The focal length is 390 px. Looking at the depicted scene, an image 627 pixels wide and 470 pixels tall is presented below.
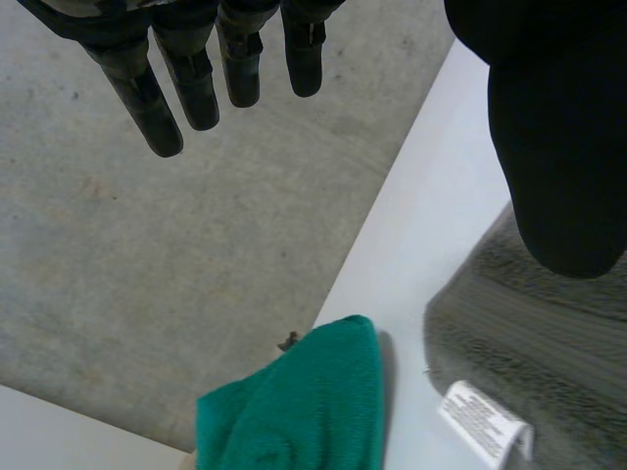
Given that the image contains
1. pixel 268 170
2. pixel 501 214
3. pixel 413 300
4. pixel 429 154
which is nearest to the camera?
pixel 501 214

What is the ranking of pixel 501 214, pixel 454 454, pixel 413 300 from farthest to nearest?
pixel 413 300 → pixel 501 214 → pixel 454 454

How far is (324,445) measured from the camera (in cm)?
28.5

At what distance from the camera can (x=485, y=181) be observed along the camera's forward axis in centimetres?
34.8

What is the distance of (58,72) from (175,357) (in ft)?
1.533

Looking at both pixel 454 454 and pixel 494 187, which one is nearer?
pixel 454 454

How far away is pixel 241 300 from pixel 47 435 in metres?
0.315

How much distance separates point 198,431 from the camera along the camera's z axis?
1.122 feet

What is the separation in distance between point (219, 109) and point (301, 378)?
17.83 inches

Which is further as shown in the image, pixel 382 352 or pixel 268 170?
pixel 268 170

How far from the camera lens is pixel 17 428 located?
1.662 feet

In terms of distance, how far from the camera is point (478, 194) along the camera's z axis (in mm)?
348

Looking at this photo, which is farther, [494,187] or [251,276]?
[251,276]

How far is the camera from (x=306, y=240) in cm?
64.6

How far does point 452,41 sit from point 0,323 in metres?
0.864

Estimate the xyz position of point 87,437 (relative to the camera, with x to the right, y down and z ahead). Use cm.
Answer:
(-32.4, 28.5, 54.4)

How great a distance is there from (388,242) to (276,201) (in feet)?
0.710

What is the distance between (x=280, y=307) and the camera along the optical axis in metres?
0.645

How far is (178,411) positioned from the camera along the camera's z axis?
0.625m

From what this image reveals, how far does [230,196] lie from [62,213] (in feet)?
0.823

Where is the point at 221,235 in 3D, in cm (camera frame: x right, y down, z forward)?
(-14.9, -0.4, 62.0)

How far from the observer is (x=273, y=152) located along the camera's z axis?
24.74 inches

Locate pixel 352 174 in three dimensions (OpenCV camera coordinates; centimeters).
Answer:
(6.4, -10.8, 65.5)
